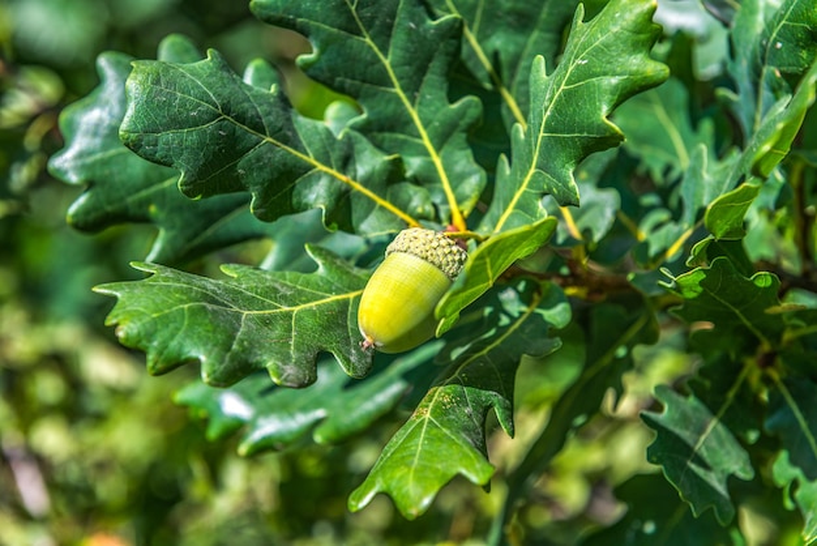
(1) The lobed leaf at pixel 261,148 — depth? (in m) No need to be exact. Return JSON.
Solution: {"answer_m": 0.36}
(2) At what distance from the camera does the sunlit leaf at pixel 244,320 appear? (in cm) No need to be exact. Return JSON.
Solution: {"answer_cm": 33}
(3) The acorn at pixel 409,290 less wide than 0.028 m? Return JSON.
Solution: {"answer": true}
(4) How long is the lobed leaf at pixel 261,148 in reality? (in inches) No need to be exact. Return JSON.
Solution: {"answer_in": 3}
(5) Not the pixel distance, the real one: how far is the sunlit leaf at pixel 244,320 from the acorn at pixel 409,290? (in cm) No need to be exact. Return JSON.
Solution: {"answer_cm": 4}
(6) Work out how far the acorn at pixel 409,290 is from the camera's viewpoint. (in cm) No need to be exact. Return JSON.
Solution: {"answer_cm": 34}
